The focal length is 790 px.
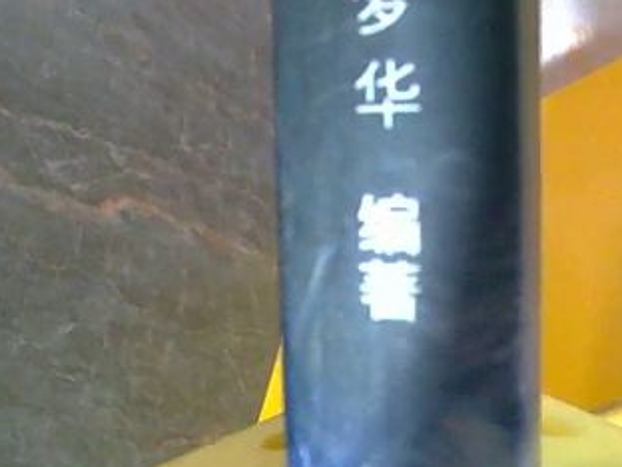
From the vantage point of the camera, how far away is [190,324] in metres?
0.378

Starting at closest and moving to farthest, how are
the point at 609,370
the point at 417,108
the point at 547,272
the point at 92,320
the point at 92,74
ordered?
the point at 417,108, the point at 609,370, the point at 547,272, the point at 92,320, the point at 92,74

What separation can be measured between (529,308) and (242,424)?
0.346 metres

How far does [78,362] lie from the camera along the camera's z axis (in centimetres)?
32.7

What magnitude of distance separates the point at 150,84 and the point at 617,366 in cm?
27.5

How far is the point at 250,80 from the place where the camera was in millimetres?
490

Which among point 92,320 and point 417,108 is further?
point 92,320

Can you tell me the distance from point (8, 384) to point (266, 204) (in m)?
0.186

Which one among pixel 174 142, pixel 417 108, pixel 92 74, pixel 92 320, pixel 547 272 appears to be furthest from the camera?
pixel 174 142

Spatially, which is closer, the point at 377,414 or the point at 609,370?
the point at 377,414

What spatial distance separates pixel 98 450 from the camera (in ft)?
1.049

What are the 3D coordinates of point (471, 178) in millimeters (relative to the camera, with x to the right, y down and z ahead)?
(9, -3, 44)

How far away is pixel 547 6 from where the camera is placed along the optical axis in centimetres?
55.2

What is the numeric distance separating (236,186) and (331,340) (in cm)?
39.6

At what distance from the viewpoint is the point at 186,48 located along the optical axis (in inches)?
17.83

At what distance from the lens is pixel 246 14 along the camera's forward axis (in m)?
0.516

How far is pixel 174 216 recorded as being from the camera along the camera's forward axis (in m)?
0.396

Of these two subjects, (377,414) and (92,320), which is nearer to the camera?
(377,414)

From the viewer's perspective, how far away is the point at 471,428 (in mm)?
47

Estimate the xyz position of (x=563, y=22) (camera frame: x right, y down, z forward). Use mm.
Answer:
(189, -158, 559)

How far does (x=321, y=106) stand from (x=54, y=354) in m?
0.295

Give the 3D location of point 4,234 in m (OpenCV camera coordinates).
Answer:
(-0.116, -0.001, 0.324)

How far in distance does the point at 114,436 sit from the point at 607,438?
276 millimetres
